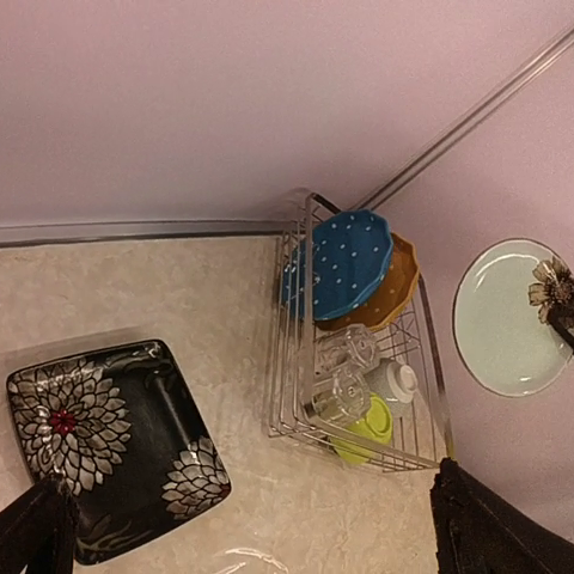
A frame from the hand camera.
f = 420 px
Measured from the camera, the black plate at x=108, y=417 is 15.6 inches away.
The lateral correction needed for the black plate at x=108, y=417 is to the left.
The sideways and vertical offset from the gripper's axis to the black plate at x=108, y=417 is 5.5 inches left and 8.1 inches down.
